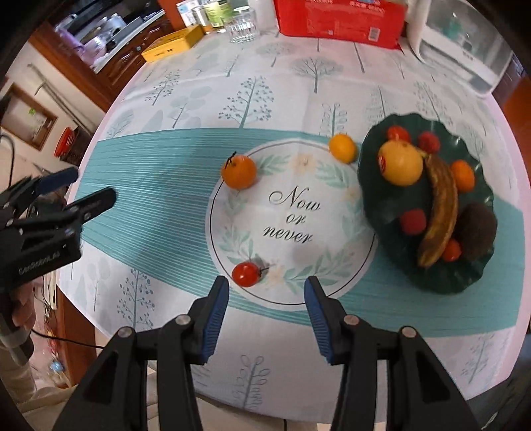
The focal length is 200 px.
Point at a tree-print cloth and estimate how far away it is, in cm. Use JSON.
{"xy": [259, 99], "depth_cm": 27.2}
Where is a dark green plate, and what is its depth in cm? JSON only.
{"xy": [392, 212], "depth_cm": 19.7}
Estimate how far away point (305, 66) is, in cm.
27.8
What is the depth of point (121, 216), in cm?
27.0
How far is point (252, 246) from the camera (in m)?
0.226
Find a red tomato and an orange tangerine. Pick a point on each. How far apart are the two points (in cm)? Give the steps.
Red tomato: pixel (246, 274), depth: about 19.9 cm
Orange tangerine: pixel (239, 171), depth: about 21.3 cm
Offset across the image: about 10.8 cm
Depth offset = 21.3 - 19.9 = 1.4 cm
Straight-line distance = sqrt(offset across the image^2 + depth offset^2) = sqrt(10.8^2 + 1.4^2) = 10.9 cm
